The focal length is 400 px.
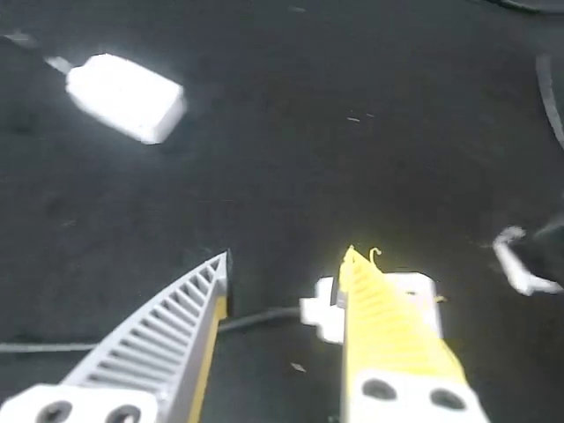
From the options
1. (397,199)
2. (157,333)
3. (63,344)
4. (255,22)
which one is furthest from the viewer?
(255,22)

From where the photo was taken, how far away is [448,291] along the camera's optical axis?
0.641 ft

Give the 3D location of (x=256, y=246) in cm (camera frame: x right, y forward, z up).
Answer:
(-0.8, 19.6, -2.0)

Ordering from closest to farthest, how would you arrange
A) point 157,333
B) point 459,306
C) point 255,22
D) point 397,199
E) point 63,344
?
point 157,333 → point 63,344 → point 459,306 → point 397,199 → point 255,22

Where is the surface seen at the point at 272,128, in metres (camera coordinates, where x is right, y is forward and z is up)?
(0.000, 0.224, 0.043)

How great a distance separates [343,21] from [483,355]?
0.687 ft

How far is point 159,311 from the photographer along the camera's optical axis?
0.318 feet

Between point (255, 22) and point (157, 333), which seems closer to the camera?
point (157, 333)

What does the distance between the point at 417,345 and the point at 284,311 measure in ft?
0.338

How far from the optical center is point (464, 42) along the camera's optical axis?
0.262m

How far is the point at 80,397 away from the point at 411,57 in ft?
0.832

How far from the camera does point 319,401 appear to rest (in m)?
0.172

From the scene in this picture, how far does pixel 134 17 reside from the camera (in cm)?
24.7

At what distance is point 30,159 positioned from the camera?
201 millimetres

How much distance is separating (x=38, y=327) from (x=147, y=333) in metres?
0.111

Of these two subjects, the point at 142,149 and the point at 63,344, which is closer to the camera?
the point at 63,344

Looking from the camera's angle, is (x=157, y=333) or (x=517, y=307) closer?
(x=157, y=333)

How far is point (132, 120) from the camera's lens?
0.198 m

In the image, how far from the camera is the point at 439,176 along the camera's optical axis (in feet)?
0.724

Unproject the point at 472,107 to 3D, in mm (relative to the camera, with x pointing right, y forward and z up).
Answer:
(120, 242, 59)

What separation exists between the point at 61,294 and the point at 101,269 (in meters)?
0.019

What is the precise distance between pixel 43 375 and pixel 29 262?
0.164 ft

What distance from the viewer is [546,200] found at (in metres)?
0.220
